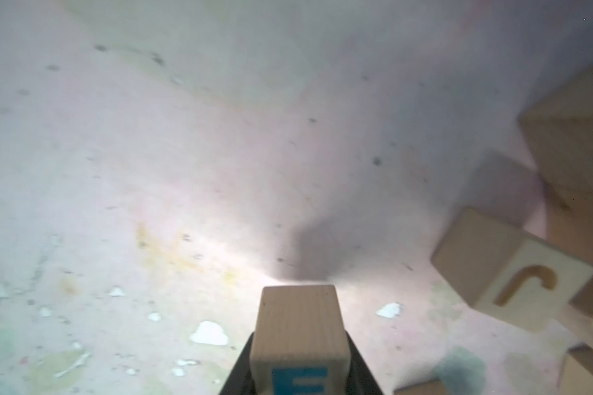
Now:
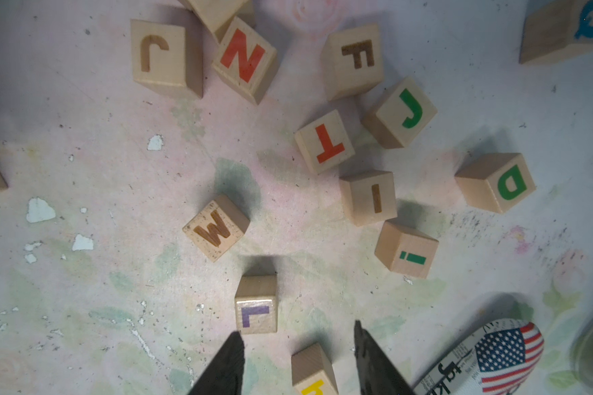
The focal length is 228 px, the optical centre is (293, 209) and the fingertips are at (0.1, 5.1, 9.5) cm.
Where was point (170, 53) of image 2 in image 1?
[550, 294]
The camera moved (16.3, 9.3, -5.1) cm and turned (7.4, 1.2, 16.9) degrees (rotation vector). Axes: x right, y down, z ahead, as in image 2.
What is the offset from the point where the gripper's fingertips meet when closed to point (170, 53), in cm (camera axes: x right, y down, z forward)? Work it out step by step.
Same point in image 1: (550, 294)
Lens distortion: small
Corrected for the turn = (550, 294) rotated by (-7.4, -1.2, -16.9) degrees = (566, 245)
Parallax in x = 566 − 170 = 396 px
Pixels from centre = 566 − 293 = 273 px
Depth = (focal length × move right − pixels from centre × move ahead) ÷ parallax = (228 × 16.3 − 273 × (-5.1)) ÷ 396 = (3716.4 − (-1392.3)) ÷ 396 = 5108.7 ÷ 396 = 12.9 cm
Right of the camera ≈ -7.0 cm
Down from the camera ≈ -8.3 cm
Offset = (right, down, depth) − fingertips = (-7.0, -8.3, 12.9) − (0.1, 5.1, 9.5) = (-7.1, -13.4, 3.4) cm
Between the fingers? no
